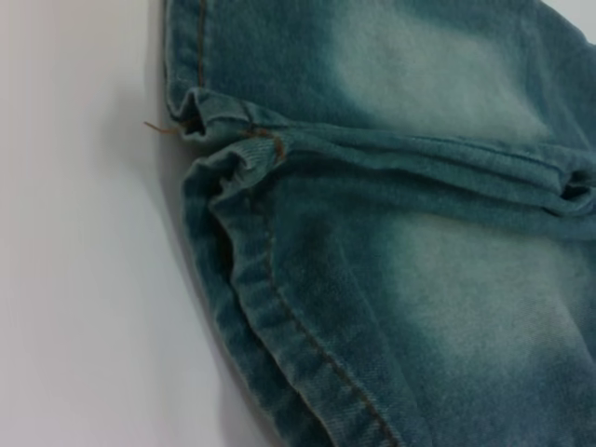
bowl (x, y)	no bowl visible
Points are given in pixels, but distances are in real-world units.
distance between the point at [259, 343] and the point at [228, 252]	3.3 centimetres
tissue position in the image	can't see any tissue
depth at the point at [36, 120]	17.0 centimetres
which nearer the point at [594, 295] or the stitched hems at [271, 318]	the stitched hems at [271, 318]
